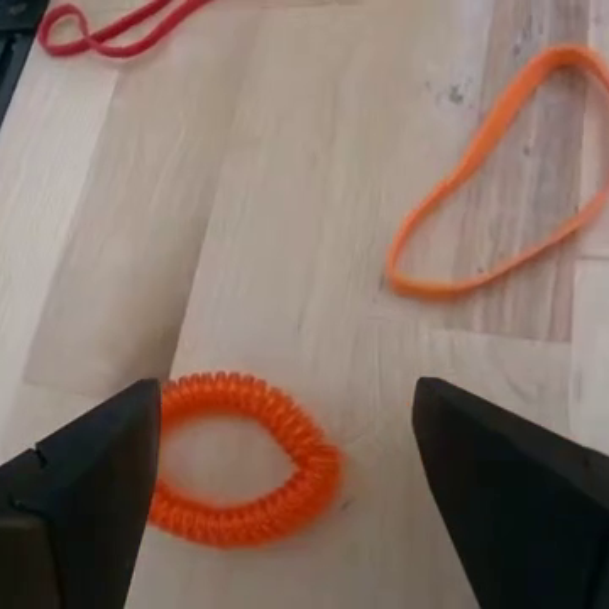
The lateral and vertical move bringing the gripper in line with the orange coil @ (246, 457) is 0.01 m to the left and 0.03 m down.
